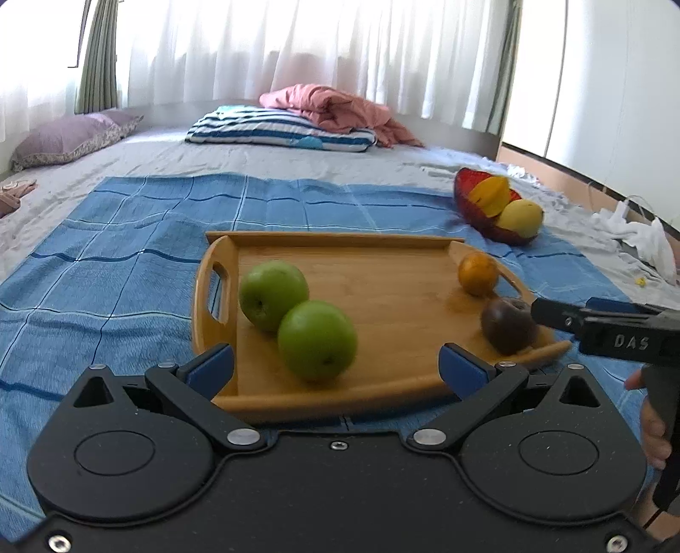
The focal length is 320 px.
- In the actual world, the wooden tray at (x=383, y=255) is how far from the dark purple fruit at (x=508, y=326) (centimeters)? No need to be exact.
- roughly 20 centimeters
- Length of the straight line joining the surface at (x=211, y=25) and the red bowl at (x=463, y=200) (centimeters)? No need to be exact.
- roughly 150 centimeters
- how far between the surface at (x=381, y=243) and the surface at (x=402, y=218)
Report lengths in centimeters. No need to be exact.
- roughly 15 centimeters
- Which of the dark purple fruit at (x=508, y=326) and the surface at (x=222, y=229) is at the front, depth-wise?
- the dark purple fruit at (x=508, y=326)
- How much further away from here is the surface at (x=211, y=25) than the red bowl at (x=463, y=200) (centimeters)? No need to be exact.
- roughly 56 centimeters
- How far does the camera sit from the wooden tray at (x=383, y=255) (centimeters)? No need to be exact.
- roughly 42 centimeters
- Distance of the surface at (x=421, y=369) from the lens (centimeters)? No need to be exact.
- roughly 26 centimeters
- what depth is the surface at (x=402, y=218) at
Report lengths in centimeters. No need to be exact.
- roughly 56 centimeters
